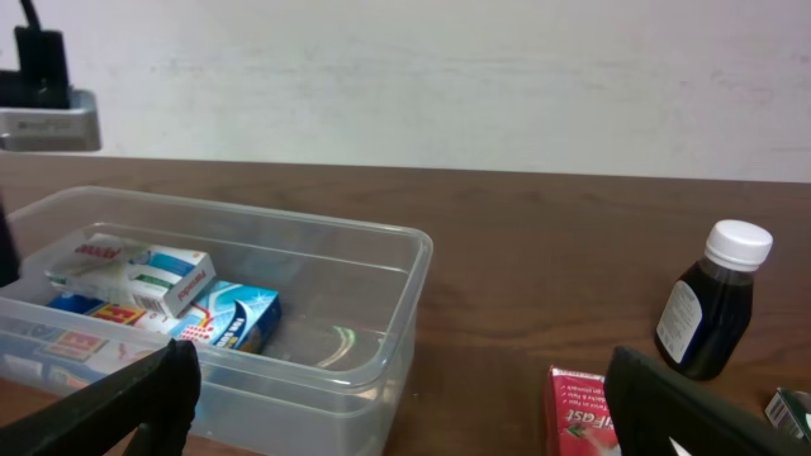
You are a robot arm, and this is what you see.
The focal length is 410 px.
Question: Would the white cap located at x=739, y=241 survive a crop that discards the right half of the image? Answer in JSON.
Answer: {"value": "no"}

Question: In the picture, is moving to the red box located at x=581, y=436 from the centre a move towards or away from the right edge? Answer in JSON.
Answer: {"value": "towards"}

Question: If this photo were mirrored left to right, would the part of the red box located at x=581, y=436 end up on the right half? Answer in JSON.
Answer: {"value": "no"}

